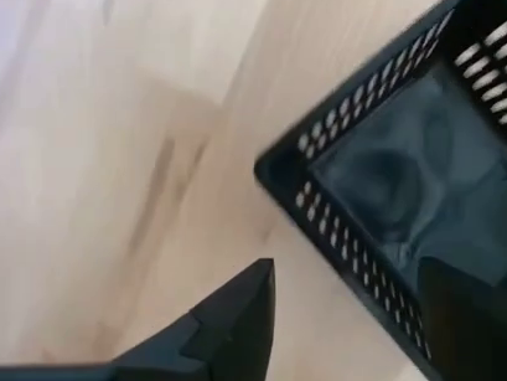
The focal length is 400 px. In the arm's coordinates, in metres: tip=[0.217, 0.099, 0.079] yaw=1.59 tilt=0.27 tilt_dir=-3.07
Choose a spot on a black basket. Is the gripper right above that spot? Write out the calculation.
Black basket: pixel (460, 161)
Spot straight below the gripper: (337, 234)
Offset right in the image: about 0.060 m
Offset up in the image: about 0.035 m
Image right, in the arm's axes = (cos(yaw), sin(yaw)) = (cos(1.59), sin(1.59)) = (-0.019, 1.000)
Image up, in the arm's axes = (-sin(yaw), cos(yaw)) = (-1.000, -0.019)
Move = offset right * image right + offset up * image up = 0.060 * (-0.019, 1.000) + 0.035 * (-1.000, -0.019) = (-0.036, 0.059) m
Goal = tip + move = (0.217, 0.099) + (-0.036, 0.059) = (0.181, 0.158) m
Length of the move = sqrt((-0.036)^2 + 0.059^2) = 0.069 m
Lined up (within 0.02 m)? 0.069 >= 0.02, so no
